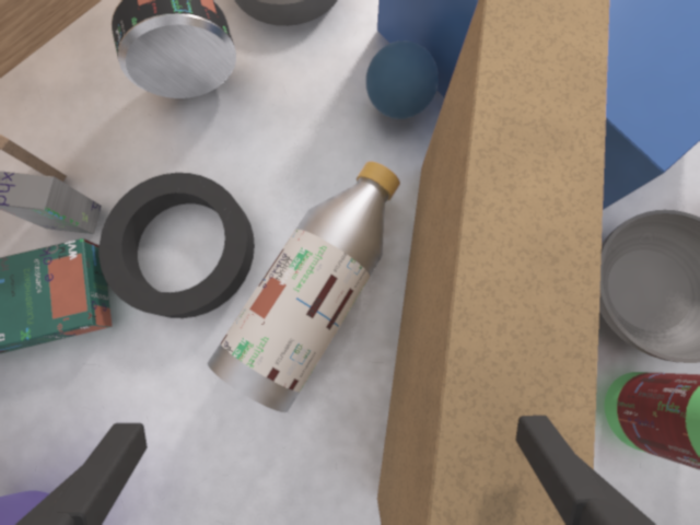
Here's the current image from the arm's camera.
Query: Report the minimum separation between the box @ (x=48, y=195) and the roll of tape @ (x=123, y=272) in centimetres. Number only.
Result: 2
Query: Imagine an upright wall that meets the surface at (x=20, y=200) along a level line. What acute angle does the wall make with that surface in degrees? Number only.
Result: 89
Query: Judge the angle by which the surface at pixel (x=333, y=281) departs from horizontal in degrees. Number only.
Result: 28
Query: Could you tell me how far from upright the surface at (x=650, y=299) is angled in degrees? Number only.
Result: 90
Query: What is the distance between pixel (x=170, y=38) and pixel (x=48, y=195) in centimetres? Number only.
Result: 14
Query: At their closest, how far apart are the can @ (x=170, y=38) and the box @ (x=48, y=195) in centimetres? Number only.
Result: 9
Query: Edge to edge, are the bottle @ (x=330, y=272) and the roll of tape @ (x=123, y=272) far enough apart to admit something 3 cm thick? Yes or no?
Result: no
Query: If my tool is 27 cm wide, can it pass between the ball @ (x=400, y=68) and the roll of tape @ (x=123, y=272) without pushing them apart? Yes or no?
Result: no
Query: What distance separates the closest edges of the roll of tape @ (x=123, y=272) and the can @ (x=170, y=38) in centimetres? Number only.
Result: 7
